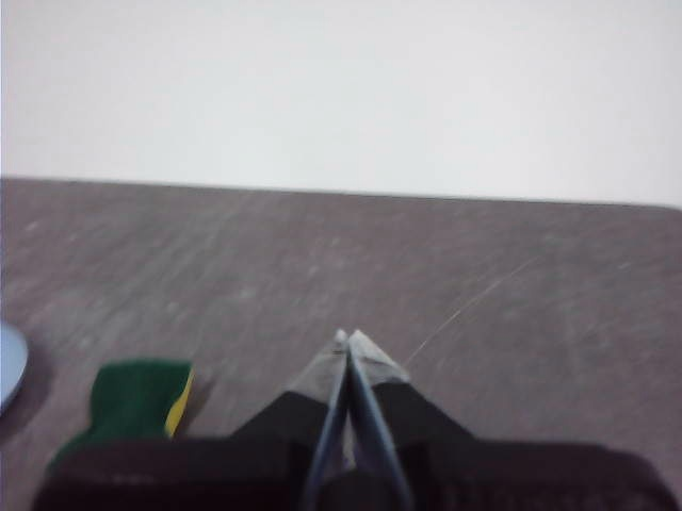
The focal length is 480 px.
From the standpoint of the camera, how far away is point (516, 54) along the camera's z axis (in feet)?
2.270

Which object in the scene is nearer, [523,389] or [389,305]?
[523,389]

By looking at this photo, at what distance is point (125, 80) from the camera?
0.762 m

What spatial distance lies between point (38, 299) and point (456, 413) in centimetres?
43.4

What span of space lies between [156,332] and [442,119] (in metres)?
0.517

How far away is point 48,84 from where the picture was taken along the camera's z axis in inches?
30.55

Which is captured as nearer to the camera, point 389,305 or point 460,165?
point 389,305

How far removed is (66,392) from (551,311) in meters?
0.452

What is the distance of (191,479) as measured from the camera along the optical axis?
5.3cm

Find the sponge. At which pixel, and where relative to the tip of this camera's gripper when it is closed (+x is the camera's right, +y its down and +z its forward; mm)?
[133,402], offset (-148, 76, 197)

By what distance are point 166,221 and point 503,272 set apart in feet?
1.514

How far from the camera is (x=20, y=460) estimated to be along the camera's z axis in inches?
12.90

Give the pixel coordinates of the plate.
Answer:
[9,367]

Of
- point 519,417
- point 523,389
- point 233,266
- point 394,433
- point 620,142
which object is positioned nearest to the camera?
point 394,433

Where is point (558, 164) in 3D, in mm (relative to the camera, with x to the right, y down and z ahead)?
(328, -141, 755)

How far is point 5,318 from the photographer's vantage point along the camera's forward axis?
0.471m

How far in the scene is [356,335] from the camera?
0.128 meters

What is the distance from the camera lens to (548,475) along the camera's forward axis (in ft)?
0.177

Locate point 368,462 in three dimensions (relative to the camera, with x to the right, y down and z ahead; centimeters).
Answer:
(0.4, 4.4, 10.1)
